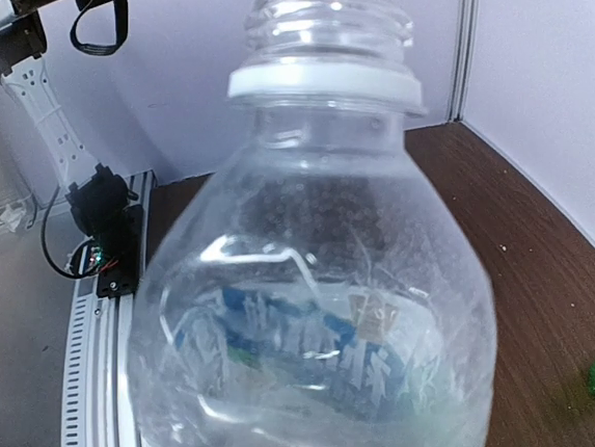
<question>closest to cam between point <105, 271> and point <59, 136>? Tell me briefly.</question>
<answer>It looks like point <59, 136> is nearer.</answer>
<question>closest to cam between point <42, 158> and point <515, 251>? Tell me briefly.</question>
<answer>It looks like point <515, 251> is nearer.</answer>
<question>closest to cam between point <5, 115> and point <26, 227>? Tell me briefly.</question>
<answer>It looks like point <5, 115> is nearer.</answer>
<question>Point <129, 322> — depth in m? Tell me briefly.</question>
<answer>The camera is 0.434 m from point <129, 322>.</answer>
